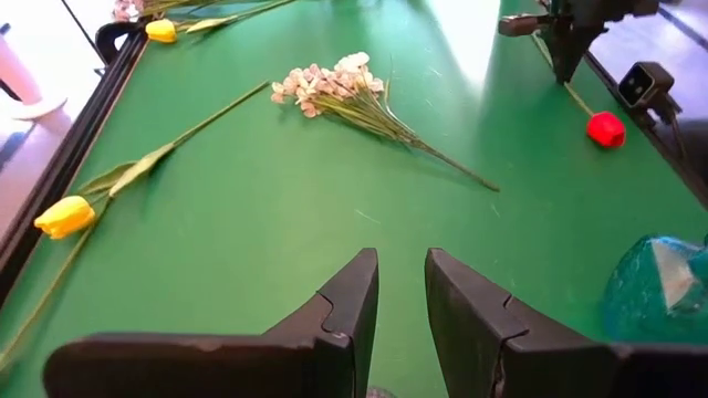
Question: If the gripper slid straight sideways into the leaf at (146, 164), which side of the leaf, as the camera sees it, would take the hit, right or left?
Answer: right

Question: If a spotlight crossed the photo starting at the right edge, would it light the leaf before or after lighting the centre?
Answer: after

